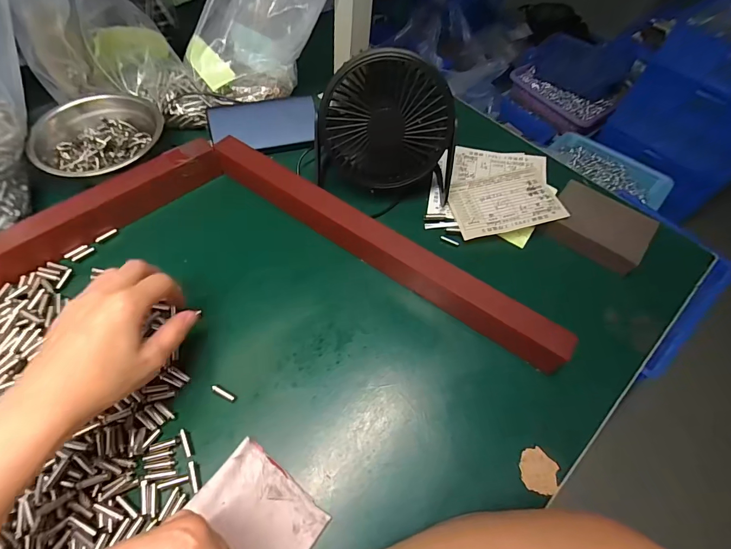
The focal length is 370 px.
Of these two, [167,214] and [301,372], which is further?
[167,214]

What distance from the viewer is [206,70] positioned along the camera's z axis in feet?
1.455

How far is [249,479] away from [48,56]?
0.458 metres

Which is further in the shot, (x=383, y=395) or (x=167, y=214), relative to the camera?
(x=167, y=214)

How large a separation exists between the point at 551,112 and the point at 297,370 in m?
1.471

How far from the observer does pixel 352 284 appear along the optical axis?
0.360m

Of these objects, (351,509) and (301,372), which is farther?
(301,372)

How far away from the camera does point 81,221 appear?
361mm

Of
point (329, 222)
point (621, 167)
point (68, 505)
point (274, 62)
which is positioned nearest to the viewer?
point (68, 505)

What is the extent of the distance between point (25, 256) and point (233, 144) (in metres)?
0.220

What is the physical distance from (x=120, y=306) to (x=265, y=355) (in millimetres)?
121

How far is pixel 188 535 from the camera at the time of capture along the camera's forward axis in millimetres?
178

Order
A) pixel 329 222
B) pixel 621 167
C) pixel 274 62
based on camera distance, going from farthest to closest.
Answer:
pixel 621 167 > pixel 274 62 > pixel 329 222

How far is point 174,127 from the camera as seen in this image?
18.36 inches

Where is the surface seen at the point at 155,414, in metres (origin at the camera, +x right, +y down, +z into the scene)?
(-0.163, 0.109, 0.289)

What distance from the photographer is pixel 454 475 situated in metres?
0.281

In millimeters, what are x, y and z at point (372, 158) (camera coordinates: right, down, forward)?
(8, -119, 383)

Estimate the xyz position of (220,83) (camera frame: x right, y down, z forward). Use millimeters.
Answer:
(-174, -230, 447)

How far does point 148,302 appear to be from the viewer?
259mm

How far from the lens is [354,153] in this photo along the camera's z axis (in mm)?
376

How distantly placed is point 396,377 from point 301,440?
9.1 centimetres

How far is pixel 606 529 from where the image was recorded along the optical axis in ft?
0.712

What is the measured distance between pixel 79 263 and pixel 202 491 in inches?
9.90
